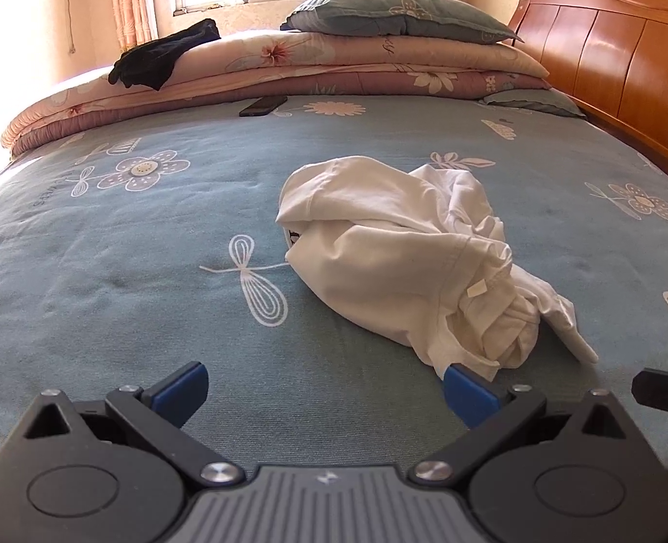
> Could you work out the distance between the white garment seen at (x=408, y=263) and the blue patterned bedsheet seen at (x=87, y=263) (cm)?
36.4 cm
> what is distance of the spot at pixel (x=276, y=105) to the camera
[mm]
867 mm
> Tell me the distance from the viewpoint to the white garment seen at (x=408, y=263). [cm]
25.3 cm
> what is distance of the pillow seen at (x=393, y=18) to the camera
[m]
0.838 m
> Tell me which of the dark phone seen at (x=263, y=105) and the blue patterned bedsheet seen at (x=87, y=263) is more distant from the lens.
the dark phone
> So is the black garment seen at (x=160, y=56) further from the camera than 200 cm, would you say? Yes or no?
no
